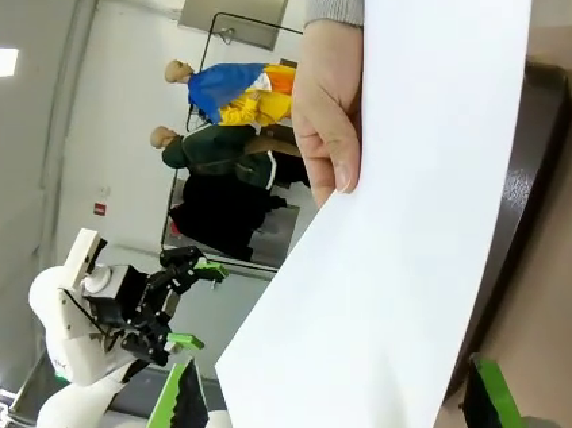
From the viewpoint of this photo, the point at (233, 126) is 3.27 m away.
The distance from the camera to the point at (533, 398) is 0.37 m.
The depth at the point at (45, 349) is 4.29 m.
The distance from the camera to the point at (26, 58) is 2.95 m.
Of the point at (142, 251) and the point at (506, 224), the camera is closer to the point at (506, 224).
From where the picture was taken, the point at (57, 199) is about 4.17 m away.
The distance from the point at (233, 126) to the point at (45, 349) is 2.94 m.
The 3D distance between the point at (57, 199) and the point at (26, 58) comes to 1.56 m.
